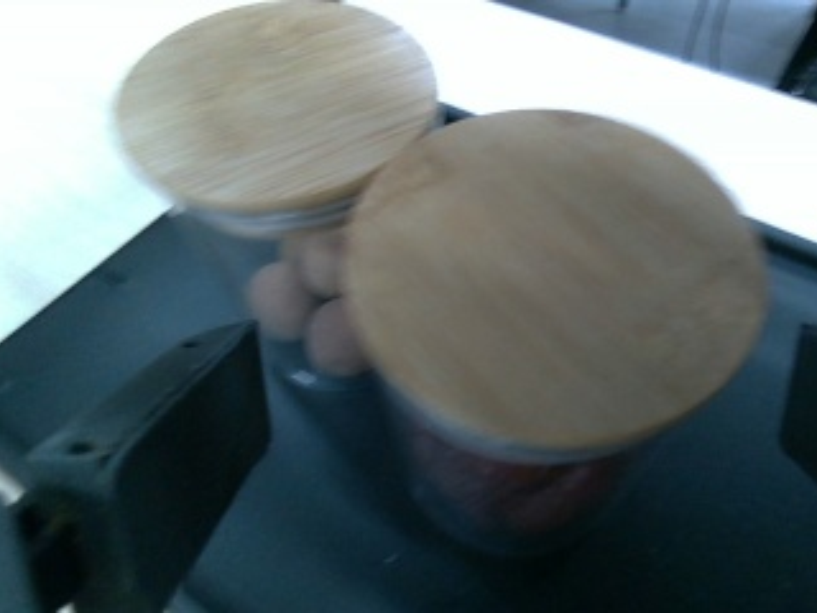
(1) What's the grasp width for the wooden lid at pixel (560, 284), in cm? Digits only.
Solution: 6.4
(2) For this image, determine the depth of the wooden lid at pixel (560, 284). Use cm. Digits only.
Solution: 8.5
